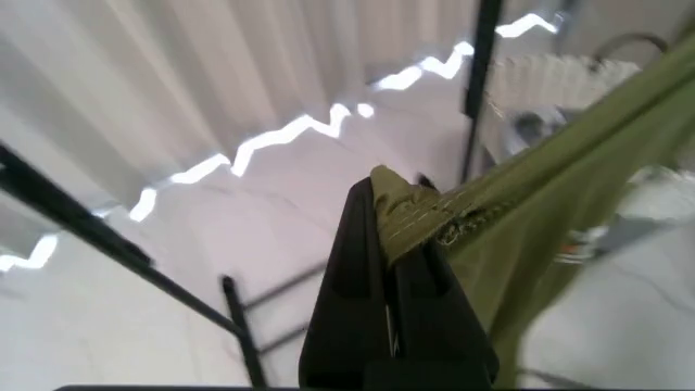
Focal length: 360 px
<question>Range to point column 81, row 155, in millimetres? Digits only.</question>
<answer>1117</answer>
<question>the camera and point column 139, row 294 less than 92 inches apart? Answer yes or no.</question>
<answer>Yes.</answer>
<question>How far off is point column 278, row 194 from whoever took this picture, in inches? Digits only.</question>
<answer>50.5</answer>
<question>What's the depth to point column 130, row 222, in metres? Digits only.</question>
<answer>1.313</answer>
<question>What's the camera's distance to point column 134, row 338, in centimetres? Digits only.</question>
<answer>103.8</answer>
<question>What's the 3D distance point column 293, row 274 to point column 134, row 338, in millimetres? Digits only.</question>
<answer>511</answer>
